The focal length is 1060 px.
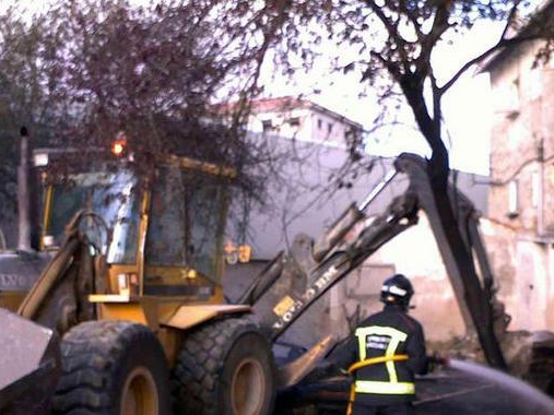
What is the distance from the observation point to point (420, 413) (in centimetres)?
1218

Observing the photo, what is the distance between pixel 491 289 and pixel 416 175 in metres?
1.62

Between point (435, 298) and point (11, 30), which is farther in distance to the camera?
point (435, 298)

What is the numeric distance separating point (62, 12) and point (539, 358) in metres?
5.95

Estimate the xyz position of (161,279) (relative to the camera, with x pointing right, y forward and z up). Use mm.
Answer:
(-1055, 9743, -653)

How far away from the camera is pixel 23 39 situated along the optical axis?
12.7 meters

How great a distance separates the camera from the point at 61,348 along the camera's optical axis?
300 inches

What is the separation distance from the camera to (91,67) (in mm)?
8938

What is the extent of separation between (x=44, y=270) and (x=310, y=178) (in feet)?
50.6

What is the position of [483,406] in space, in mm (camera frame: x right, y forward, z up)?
(2526, 12876, -2441)

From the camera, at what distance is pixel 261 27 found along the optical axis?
376 inches

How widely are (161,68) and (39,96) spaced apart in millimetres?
5325

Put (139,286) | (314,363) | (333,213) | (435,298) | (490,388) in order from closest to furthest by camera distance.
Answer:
(139,286) → (314,363) → (490,388) → (333,213) → (435,298)

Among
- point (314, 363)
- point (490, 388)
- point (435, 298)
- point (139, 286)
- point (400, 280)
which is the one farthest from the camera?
point (435, 298)

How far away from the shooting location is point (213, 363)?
9563 mm

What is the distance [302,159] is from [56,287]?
11.4 ft

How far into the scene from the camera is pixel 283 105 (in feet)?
33.9

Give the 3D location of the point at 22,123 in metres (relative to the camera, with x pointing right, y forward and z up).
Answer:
(-3.84, 16.22, 1.26)

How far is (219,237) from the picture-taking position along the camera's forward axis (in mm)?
10596

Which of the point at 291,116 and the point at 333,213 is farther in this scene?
the point at 333,213

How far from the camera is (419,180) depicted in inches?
471

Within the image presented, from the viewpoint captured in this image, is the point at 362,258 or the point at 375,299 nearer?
the point at 362,258

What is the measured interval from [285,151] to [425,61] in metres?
2.74
